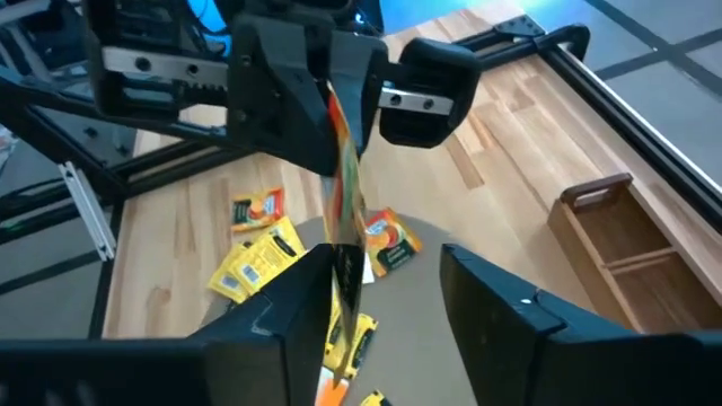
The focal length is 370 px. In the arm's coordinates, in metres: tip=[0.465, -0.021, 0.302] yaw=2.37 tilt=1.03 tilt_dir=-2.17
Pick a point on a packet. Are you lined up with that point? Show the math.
Packet: pixel (344, 182)
Going straight down, the gripper lands: below the picture
Gap right in the picture ≈ -0.011 m
Gap up in the picture ≈ 0.020 m
Picture right, in the arm's axes = (cos(yaw), sin(yaw)) = (cos(2.37), sin(2.37)) = (-0.717, 0.697)
Picture up, in the arm's axes = (-sin(yaw), cos(yaw)) = (-0.697, -0.717)
Move = gap right * picture right + gap up * picture up = -0.011 * (-0.717, 0.697) + 0.020 * (-0.697, -0.717) = (-0.006, -0.022) m
Goal = tip + move = (0.465, -0.021) + (-0.006, -0.022) = (0.459, -0.043) m
Distance to move = sqrt((-0.006)^2 + (-0.022)^2) = 0.023 m
Lined up (within 0.02 m)? 0.023 >= 0.02, so no
